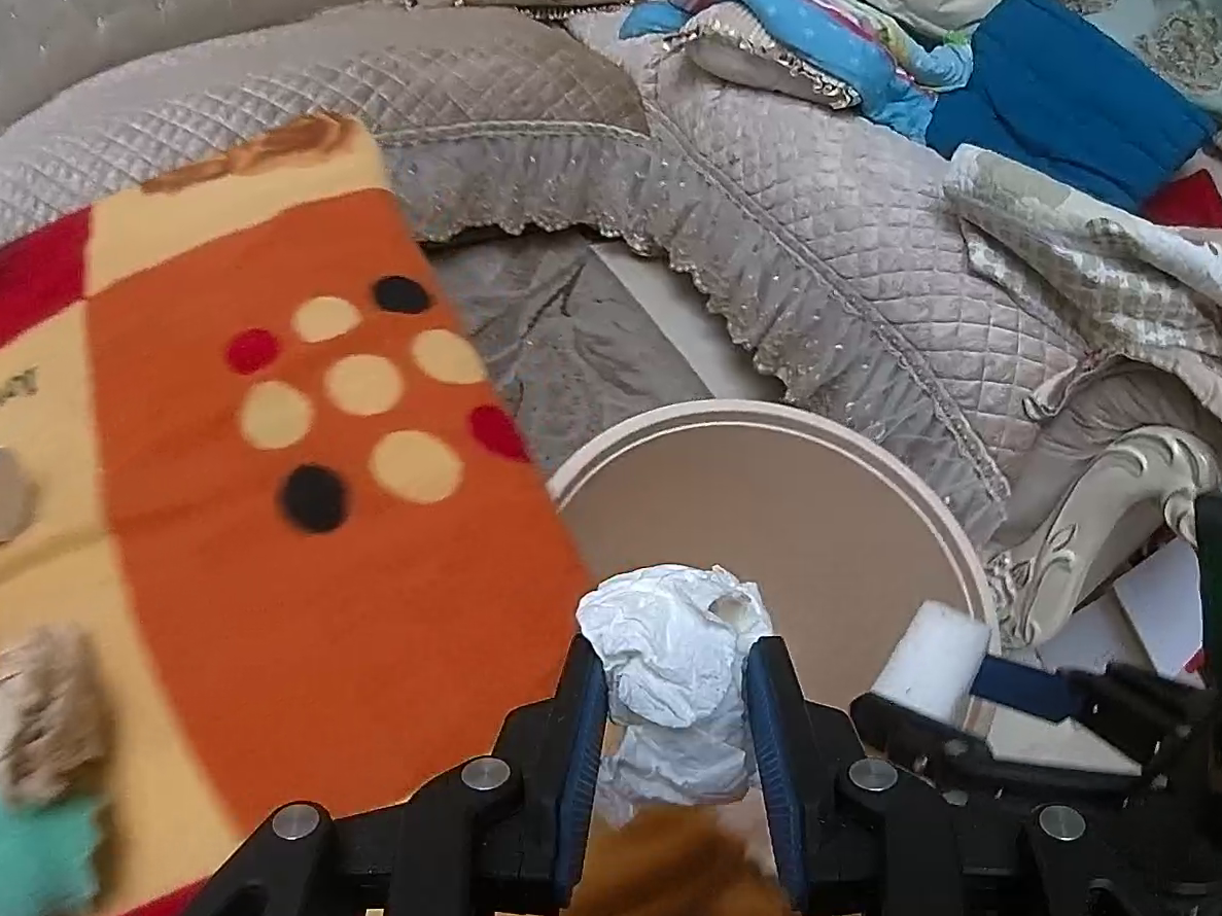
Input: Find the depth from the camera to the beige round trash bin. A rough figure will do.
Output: In this image, the depth of the beige round trash bin is roughly 42cm.
